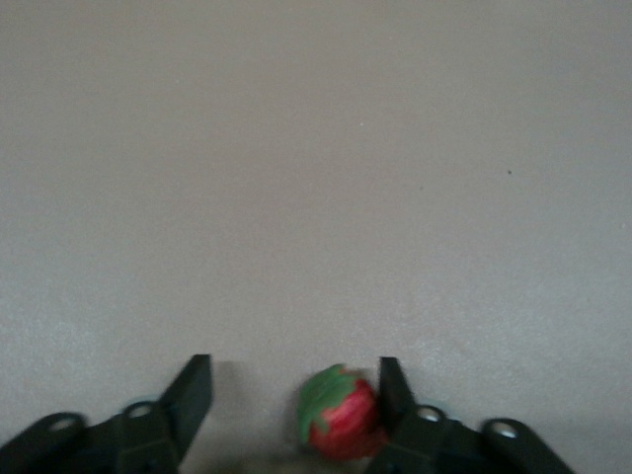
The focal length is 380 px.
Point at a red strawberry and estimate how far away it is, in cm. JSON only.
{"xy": [339, 417], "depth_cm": 13.4}
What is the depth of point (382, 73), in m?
0.23
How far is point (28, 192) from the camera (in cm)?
18.1
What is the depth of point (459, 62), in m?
0.24
